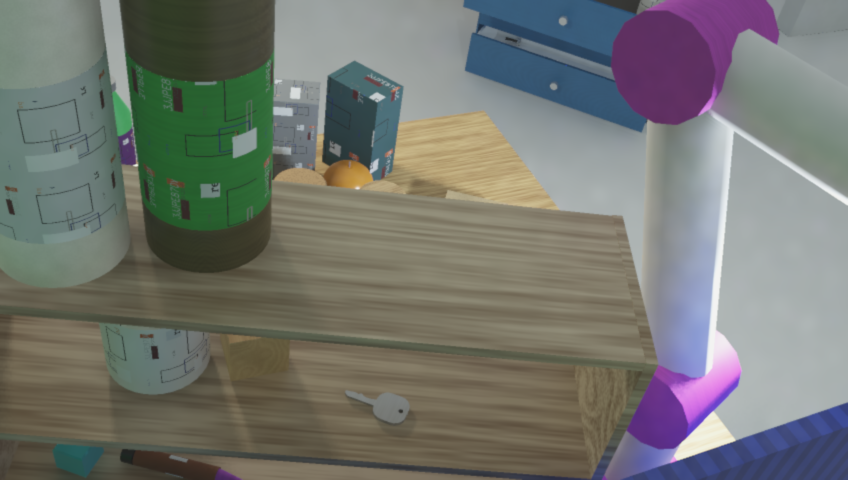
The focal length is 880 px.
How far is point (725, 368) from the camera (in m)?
0.897
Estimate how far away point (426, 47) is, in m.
3.106
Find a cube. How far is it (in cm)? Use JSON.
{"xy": [77, 458], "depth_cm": 77.6}
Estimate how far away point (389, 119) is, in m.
1.325
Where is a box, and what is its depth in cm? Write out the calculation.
Location: (361, 118)
Opposite edges: (354, 160), (367, 67)
Span in pixels = sqrt((367 - 354)^2 + (160 - 67)^2) = 94 px
True span: about 14.3 cm
Depth = focal length * true span / span in pixels = 880 * 14.3 / 94 = 133.9 cm
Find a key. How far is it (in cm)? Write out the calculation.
Location: (384, 407)
Opposite edges: (345, 392), (406, 414)
Span in pixels = sqrt((406 - 345)^2 + (414 - 392)^2) = 65 px
True span: about 5.4 cm
Depth = focal length * true span / span in pixels = 880 * 5.4 / 65 = 73.1 cm
